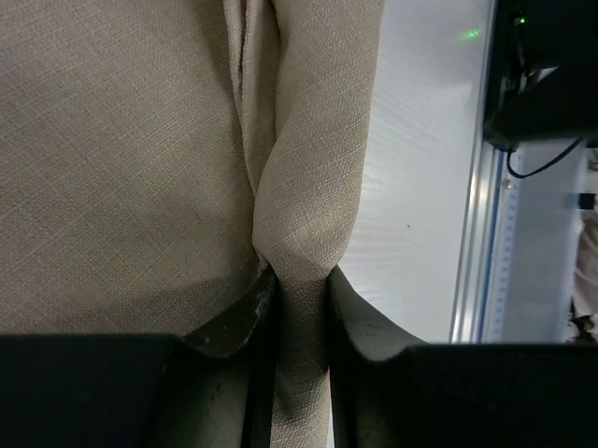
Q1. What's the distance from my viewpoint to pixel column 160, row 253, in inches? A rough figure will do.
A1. 5 in.

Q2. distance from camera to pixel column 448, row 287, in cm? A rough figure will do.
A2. 29 cm.

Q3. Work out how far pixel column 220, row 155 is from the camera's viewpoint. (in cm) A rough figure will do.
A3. 13 cm.

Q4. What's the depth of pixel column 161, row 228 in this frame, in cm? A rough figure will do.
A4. 12 cm.

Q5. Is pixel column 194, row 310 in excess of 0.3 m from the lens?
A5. No.

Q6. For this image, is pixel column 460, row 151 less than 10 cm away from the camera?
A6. No.

